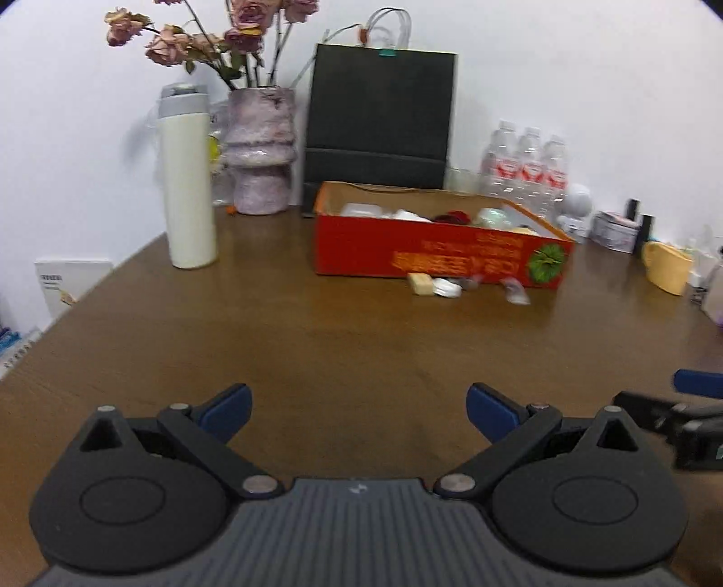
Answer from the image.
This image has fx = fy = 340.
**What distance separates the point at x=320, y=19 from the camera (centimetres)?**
49.5 cm.

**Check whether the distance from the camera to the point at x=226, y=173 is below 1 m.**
Yes.

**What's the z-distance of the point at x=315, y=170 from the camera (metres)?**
0.561 m.

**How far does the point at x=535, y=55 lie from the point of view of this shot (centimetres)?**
51.1 cm.

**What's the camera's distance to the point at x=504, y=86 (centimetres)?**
56.0 cm.

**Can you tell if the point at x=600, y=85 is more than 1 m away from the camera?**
No.

